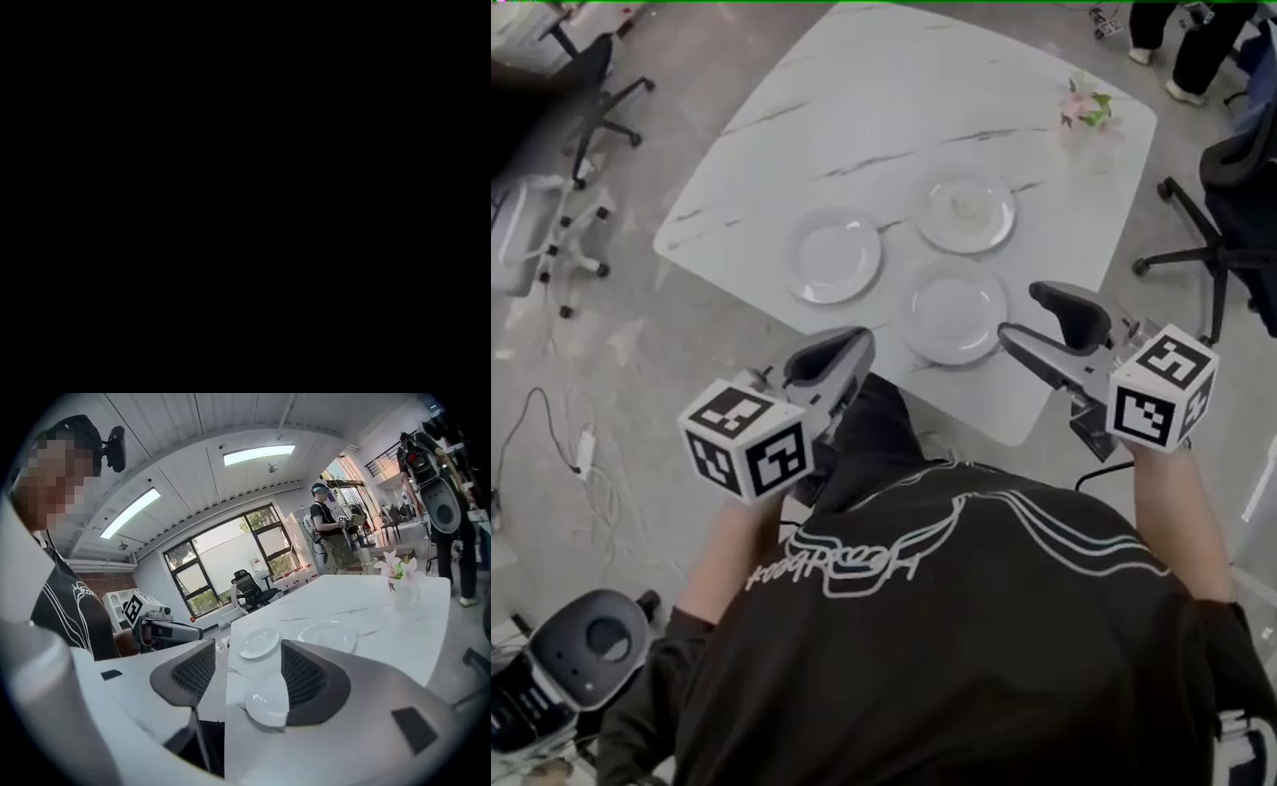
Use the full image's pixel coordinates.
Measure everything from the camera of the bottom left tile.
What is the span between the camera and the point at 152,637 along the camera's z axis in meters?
0.19

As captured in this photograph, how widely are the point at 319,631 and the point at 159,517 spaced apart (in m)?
3.30

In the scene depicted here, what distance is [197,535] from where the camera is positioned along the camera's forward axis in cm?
314.9

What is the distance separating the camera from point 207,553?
3.23m

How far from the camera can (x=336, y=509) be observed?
3096mm

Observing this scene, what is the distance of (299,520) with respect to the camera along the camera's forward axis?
8.437 feet

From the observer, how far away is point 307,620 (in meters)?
0.39

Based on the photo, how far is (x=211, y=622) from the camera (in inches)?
124.74

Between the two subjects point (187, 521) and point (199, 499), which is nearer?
point (199, 499)

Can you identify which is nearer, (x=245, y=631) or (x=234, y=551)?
(x=245, y=631)

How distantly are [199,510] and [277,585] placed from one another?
2924mm

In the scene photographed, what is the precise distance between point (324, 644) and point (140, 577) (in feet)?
14.38

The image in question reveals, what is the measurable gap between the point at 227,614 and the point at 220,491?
2.77m

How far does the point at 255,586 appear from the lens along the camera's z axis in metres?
2.65

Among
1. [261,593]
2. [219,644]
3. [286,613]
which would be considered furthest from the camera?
[261,593]

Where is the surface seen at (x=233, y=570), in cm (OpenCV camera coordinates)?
(-42.6, -44.2, 332.6)

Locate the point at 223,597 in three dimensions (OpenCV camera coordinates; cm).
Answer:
(-72.9, 34.6, 337.2)
